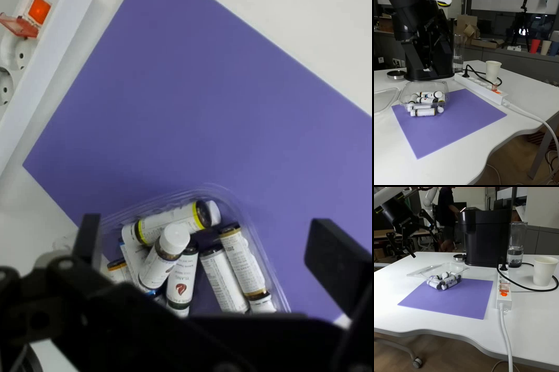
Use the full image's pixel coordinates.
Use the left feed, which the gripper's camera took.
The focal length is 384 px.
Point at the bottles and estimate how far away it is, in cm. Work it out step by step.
Location: (182, 280)
Endpoints: (168, 279), (195, 282)
Apparent size = sqrt((195 - 168)**2 + (282 - 279)**2) = 27 px
Real size ~ 2.4 cm
Depth = focal length * real size / apparent size = 384 * 2.4 / 27 = 34.1 cm
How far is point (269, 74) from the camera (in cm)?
31.7
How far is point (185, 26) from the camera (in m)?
0.342
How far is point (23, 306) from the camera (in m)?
0.110
